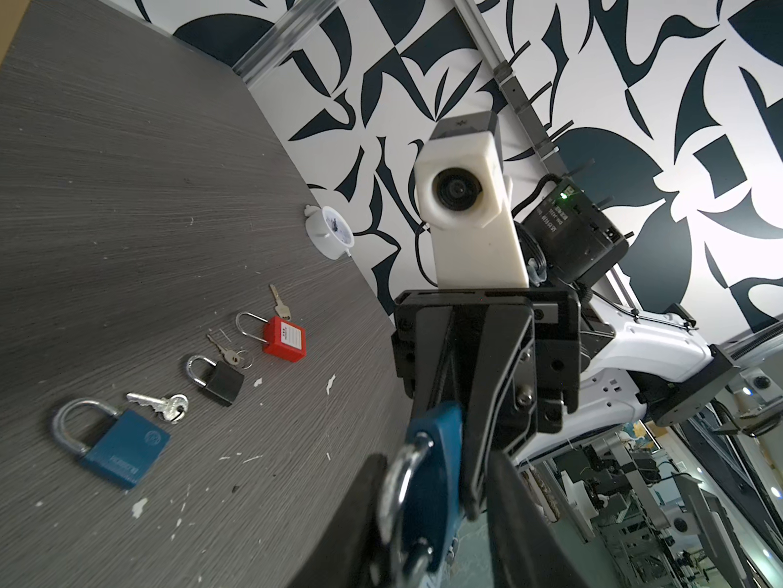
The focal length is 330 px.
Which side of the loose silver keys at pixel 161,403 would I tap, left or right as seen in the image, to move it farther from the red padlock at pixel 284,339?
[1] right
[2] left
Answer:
1
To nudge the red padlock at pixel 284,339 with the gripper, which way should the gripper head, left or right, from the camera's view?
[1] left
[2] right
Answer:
1
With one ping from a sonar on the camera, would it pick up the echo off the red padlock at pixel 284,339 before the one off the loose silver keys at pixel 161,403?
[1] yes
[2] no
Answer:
2
